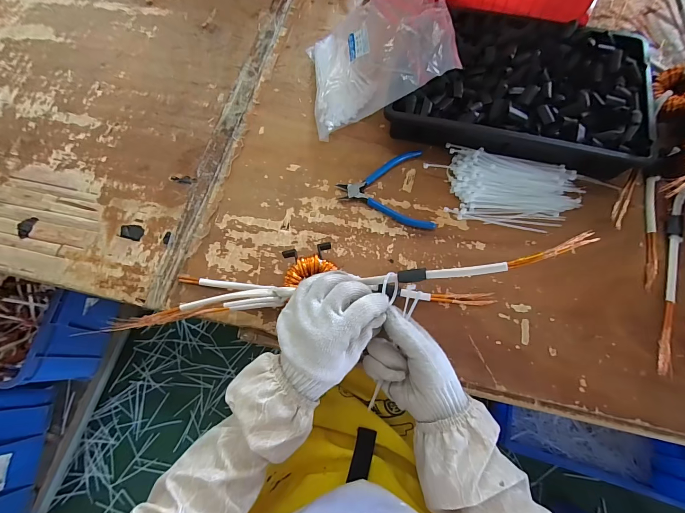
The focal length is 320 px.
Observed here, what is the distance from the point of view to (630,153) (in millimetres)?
426

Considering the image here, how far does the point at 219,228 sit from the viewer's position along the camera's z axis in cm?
46.2

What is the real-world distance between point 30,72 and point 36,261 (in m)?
0.39

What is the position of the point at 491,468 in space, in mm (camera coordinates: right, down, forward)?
(149, 213, 320)

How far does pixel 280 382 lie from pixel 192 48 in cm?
61.2

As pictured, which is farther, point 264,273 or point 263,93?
point 263,93

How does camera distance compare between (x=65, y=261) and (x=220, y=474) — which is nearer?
(x=220, y=474)

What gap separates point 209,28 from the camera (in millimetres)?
600

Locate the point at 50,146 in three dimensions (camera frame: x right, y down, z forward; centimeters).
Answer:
(-47.0, -17.7, 51.3)

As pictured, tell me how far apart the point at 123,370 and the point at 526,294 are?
4.071ft

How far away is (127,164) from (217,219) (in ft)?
0.59

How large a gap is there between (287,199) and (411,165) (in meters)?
0.20

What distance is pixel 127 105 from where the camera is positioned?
21.26 inches

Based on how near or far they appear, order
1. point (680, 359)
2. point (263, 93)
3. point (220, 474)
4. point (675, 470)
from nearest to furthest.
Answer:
point (220, 474) < point (680, 359) < point (263, 93) < point (675, 470)

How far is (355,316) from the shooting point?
301 mm

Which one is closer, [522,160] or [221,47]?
[522,160]

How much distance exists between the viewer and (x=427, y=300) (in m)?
0.42

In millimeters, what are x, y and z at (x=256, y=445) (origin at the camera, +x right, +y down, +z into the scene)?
(-80, 177, 298)

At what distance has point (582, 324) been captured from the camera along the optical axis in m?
0.41

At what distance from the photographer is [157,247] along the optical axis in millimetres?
448

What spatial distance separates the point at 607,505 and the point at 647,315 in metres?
0.93

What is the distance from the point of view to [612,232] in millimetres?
443

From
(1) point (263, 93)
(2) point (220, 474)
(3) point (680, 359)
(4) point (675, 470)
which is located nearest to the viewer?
(2) point (220, 474)
